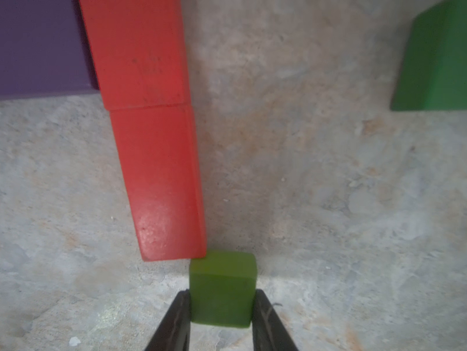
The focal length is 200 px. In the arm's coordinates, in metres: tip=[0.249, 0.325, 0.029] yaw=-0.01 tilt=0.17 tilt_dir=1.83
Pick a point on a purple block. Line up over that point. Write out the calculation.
Purple block: pixel (14, 48)
Spot straight below the gripper: (221, 296)
Offset right in the picture ≈ -0.069 m
Offset up in the picture ≈ 0.096 m
Picture right, in the arm's axes = (cos(yaw), sin(yaw)) = (cos(-0.01), sin(-0.01)) = (1.000, -0.010)
Picture up, in the arm's axes = (-sin(yaw), cos(yaw)) = (0.010, 1.000)
Move = offset right × picture right + offset up × picture up = -0.069 × (1.000, -0.010) + 0.096 × (0.010, 1.000) = (-0.068, 0.097) m
Target = tip + move = (0.249, 0.325) + (-0.068, 0.097) = (0.181, 0.422) m
Length of the move = √((-0.068)² + 0.097²) = 0.118 m
Lined up already (within 0.02 m)? 0.118 ≥ 0.02, so no
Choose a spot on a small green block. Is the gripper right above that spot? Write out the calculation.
Small green block: pixel (222, 282)
Spot straight below the gripper: (221, 296)
Offset right in the picture ≈ 0.001 m
Offset up in the picture ≈ 0.013 m
Picture right, in the arm's axes = (cos(yaw), sin(yaw)) = (cos(-0.01), sin(-0.01)) = (1.000, -0.010)
Picture up, in the arm's axes = (-sin(yaw), cos(yaw)) = (0.010, 1.000)
Move = offset right × picture right + offset up × picture up = 0.001 × (1.000, -0.010) + 0.013 × (0.010, 1.000) = (0.001, 0.013) m
Target = tip + move = (0.249, 0.325) + (0.001, 0.013) = (0.250, 0.338) m
Length of the move = √(0.001² + 0.013²) = 0.013 m
Lined up (within 0.02 m)? 0.013 < 0.02, so yes
